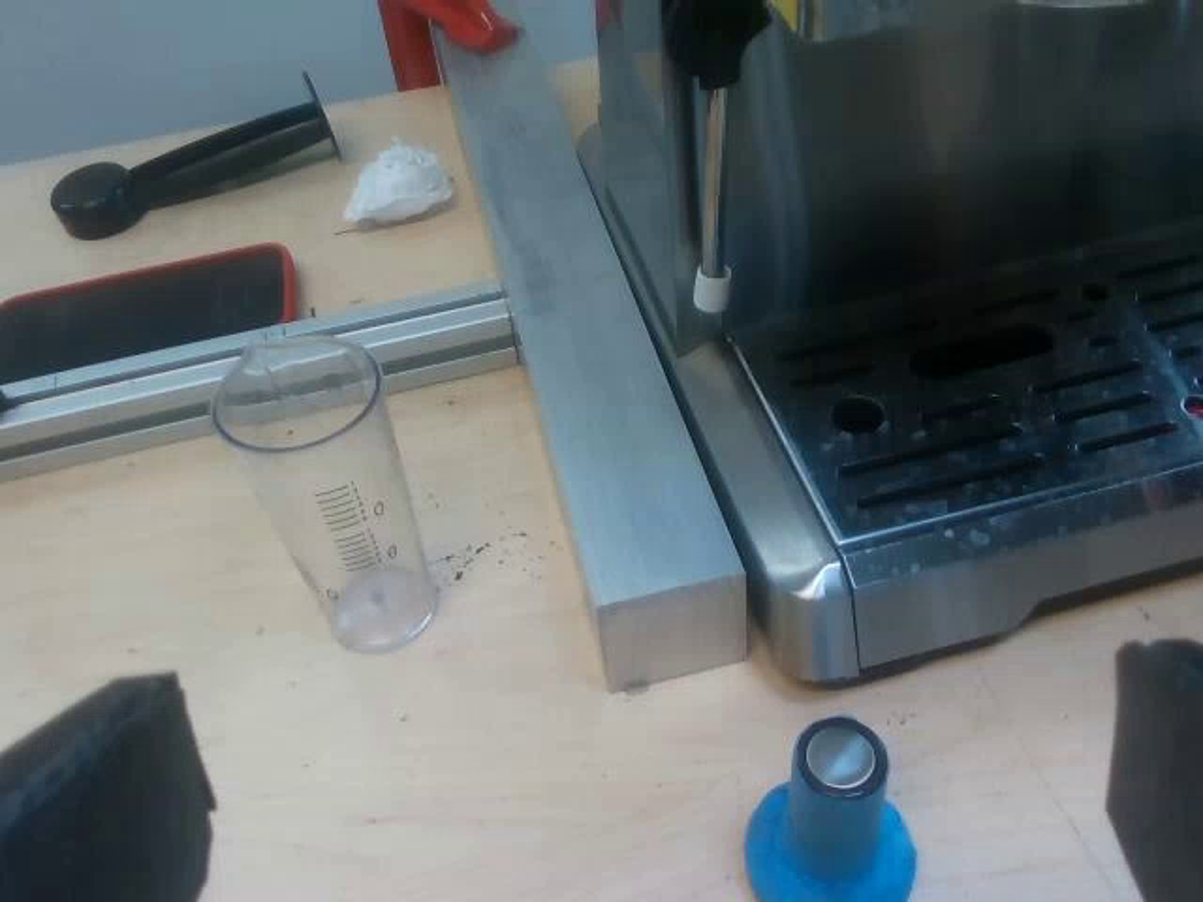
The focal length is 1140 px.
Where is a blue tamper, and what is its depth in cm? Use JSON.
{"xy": [833, 822], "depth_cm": 30.5}
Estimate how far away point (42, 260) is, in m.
0.62
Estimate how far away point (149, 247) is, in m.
0.62
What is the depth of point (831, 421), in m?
0.41
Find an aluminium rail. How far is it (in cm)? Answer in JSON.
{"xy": [141, 406], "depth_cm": 49.8}
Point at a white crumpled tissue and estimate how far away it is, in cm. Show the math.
Location: (401, 183)
Edges: (353, 189), (447, 173)
Apparent size = √((447 − 353)² + (189 − 173)²) = 95 px
Actual size ≈ 5.1 cm
Distance = focal length × actual size ÷ apparent size = 1140 × 5.1 ÷ 95 = 61.2 cm
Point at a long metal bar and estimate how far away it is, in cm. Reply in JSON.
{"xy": [585, 416], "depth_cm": 42.6}
